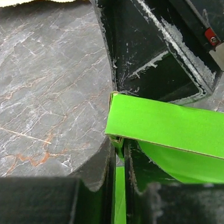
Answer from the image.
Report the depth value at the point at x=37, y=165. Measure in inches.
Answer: 7.5 in
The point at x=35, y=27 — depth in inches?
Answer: 11.0 in
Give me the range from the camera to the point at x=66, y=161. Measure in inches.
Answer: 7.4 in
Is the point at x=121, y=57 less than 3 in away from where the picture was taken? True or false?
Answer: false
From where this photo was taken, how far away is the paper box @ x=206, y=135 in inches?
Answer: 3.5 in
